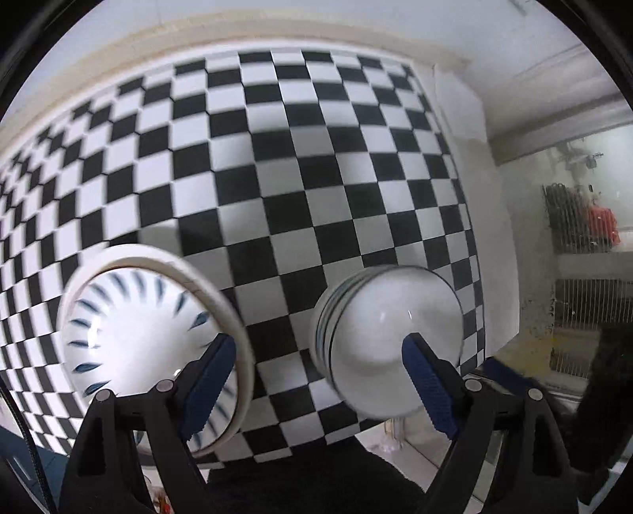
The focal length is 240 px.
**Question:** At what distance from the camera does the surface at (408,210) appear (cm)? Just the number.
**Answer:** 27.3

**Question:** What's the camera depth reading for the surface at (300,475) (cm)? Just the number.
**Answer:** 21.2

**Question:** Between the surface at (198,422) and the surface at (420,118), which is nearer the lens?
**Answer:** surface at (198,422)

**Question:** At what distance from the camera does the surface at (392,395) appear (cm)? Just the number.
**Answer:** 15.3

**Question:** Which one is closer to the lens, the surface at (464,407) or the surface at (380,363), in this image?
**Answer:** surface at (464,407)

